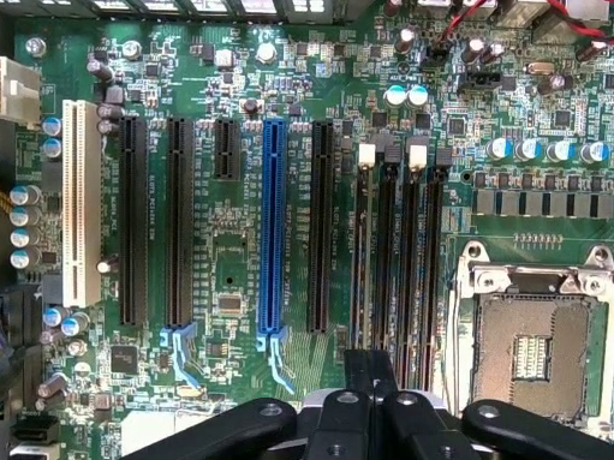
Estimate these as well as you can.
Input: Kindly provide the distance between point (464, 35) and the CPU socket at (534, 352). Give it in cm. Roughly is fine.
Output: It's about 14 centimeters.
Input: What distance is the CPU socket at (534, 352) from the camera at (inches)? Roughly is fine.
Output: 8 inches.
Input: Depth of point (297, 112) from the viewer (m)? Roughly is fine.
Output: Approximately 0.20 meters.
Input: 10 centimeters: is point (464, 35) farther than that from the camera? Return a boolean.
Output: True
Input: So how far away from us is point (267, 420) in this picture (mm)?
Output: Point (267, 420) sits about 100 millimeters away.
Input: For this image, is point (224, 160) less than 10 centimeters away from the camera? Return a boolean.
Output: False
